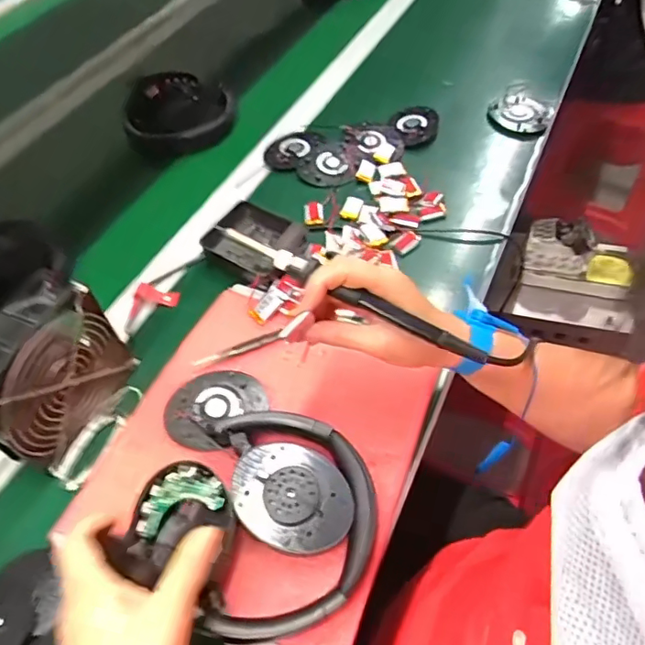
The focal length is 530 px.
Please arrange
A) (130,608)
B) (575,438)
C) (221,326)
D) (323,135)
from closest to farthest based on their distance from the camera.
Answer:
(130,608) < (575,438) < (221,326) < (323,135)

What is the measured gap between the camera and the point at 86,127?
0.706 m

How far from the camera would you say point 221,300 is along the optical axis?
0.543 metres

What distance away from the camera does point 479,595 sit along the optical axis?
380 mm

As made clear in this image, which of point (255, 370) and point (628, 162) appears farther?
point (628, 162)

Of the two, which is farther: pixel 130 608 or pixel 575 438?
pixel 575 438

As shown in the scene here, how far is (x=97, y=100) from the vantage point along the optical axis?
0.689 meters

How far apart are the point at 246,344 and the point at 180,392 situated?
0.241 feet

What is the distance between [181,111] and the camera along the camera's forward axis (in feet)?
2.481

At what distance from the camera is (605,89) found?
1.267 meters

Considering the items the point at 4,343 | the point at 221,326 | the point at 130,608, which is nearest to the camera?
the point at 130,608

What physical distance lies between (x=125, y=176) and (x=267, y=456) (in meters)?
0.517

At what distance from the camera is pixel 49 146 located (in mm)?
719

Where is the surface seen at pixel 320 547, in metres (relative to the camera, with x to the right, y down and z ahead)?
(-0.002, 0.153, 0.364)

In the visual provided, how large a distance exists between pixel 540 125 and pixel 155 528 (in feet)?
2.161

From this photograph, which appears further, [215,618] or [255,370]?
[255,370]

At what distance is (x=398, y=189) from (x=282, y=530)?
41.4cm

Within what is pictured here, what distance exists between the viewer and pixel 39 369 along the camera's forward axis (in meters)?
0.391

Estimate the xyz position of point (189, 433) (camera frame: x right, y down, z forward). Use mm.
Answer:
(-111, 92, 444)

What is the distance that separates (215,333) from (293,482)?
7.11 inches

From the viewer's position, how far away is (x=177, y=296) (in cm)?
55.3

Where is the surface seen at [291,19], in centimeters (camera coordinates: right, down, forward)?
(-6.6, -64.7, 114.2)

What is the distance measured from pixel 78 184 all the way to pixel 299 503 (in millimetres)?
591
